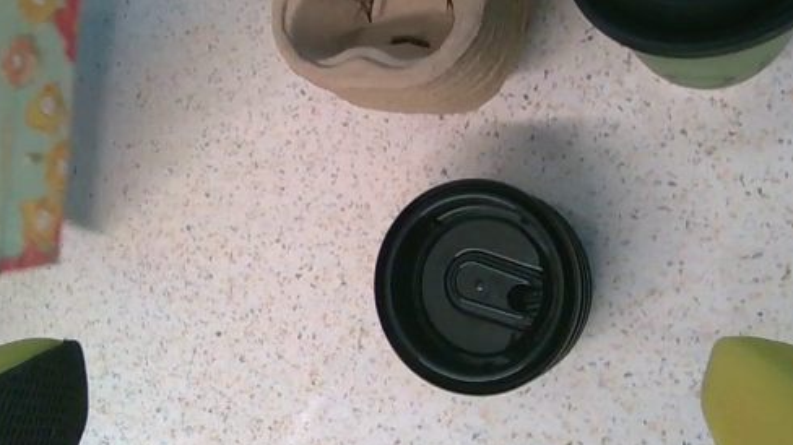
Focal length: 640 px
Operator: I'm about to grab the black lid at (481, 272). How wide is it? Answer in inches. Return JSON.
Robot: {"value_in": 3.6}
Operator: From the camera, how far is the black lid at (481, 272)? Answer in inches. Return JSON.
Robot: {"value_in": 11.1}
